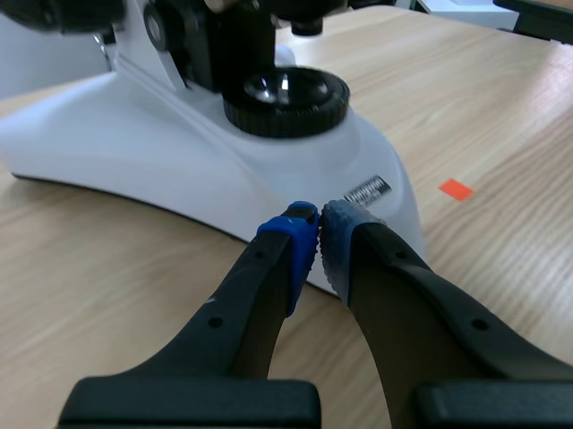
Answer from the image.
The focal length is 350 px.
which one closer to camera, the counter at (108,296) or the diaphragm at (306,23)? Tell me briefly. The diaphragm is closest.
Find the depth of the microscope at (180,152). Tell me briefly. I'd say 7 inches.
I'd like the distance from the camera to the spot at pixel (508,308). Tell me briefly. Maybe 7 inches.
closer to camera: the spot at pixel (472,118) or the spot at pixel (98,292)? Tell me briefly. The closer one is the spot at pixel (98,292).
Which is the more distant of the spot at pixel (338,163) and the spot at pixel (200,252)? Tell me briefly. The spot at pixel (200,252), by depth.
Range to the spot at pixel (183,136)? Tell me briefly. 7 inches, roughly.
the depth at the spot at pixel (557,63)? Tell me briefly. Roughly 18 inches.
